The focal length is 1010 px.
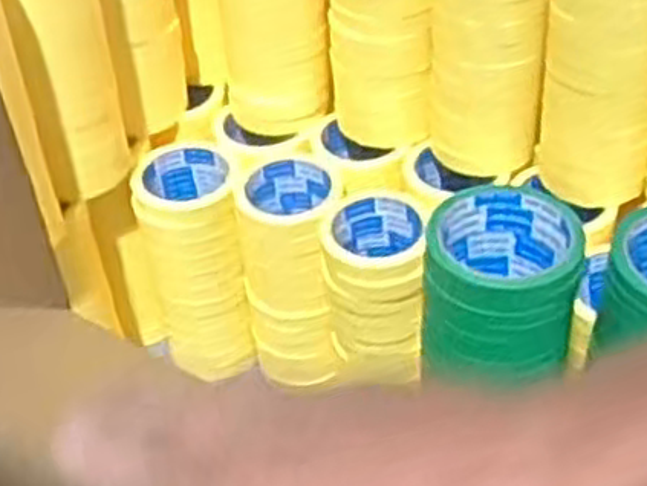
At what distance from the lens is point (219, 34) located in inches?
37.16

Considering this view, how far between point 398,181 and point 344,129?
0.285ft

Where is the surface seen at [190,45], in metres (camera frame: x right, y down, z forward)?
(-0.124, -0.186, 0.965)

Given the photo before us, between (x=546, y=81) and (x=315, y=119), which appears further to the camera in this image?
(x=315, y=119)

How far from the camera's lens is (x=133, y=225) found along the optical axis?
3.117 ft

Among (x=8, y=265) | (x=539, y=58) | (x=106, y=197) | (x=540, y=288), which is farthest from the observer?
(x=106, y=197)

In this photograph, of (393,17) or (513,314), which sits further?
(393,17)

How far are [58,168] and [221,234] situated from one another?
0.544 ft

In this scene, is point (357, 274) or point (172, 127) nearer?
point (357, 274)

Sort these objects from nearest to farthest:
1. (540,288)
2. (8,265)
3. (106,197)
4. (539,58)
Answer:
(8,265)
(540,288)
(539,58)
(106,197)

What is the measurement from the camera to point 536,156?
88.2cm

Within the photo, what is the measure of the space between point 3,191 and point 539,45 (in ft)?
1.683

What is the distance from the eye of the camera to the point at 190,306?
1.012 meters

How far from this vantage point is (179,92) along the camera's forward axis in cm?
97.1

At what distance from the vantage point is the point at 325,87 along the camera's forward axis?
0.953m

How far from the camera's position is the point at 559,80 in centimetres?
82.1

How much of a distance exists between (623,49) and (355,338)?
335 mm

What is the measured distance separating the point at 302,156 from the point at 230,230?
94mm

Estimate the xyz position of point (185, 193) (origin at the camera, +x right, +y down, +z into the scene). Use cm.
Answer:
(-13.1, -4.8, 98.7)

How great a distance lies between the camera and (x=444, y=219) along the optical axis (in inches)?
24.21

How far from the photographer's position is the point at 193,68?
97.9 centimetres

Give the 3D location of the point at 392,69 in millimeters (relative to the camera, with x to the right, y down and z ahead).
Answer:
(62, -154, 895)

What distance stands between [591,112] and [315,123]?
0.271m
